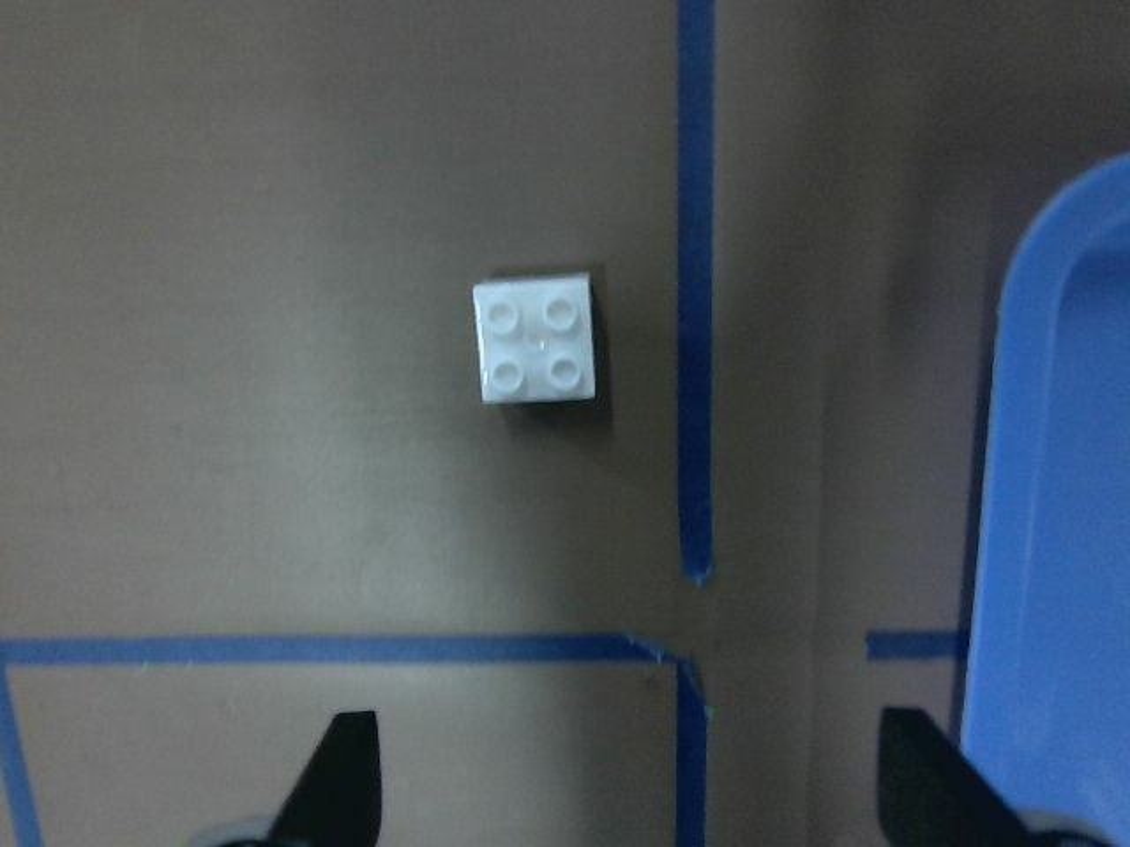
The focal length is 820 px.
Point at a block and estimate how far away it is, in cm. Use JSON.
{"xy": [532, 322], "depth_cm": 23.4}
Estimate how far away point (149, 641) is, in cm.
27.2
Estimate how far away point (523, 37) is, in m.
0.226
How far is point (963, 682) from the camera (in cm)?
25.6
